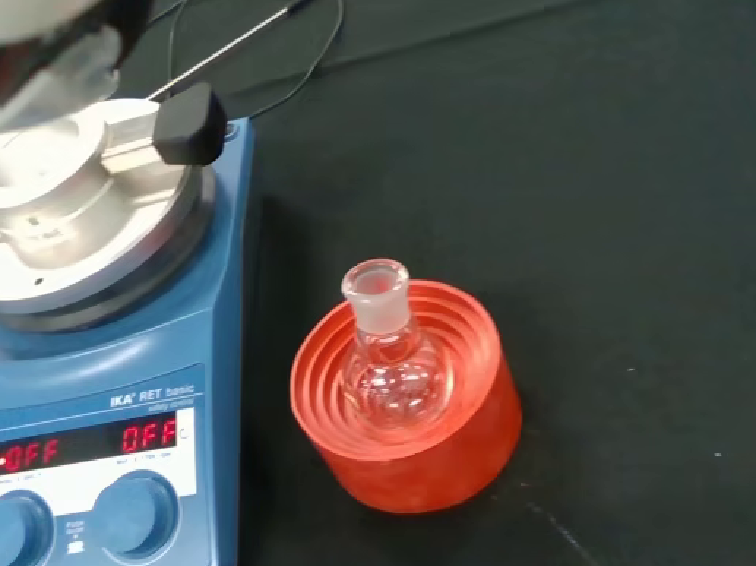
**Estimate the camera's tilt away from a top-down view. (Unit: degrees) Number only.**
44

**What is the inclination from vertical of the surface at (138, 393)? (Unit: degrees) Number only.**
75

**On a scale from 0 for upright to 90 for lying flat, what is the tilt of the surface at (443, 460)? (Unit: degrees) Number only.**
0

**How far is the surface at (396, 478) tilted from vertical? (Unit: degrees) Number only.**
1

